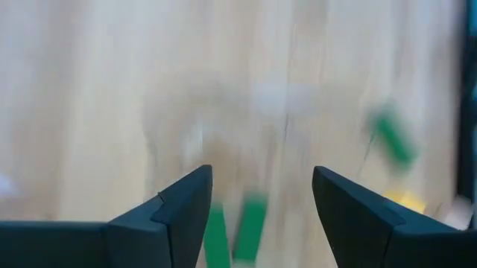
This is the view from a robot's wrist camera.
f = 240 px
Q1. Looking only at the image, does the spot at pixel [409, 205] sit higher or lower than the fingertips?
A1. Lower.

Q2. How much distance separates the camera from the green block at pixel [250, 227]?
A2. 27.9 centimeters.

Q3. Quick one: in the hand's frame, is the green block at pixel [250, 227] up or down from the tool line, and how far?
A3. Down 13.9 centimeters.

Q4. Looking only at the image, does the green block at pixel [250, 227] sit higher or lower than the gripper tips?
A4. Lower.

